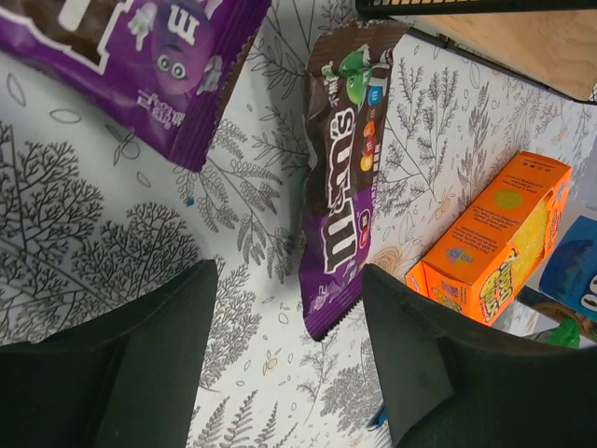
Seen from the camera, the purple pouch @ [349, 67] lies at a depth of 138 mm.
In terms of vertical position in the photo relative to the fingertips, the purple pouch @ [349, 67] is further up.
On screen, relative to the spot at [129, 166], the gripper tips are lower.
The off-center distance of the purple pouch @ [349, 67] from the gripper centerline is 23 mm to the right.
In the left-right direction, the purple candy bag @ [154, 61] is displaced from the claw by 36 mm to the left.
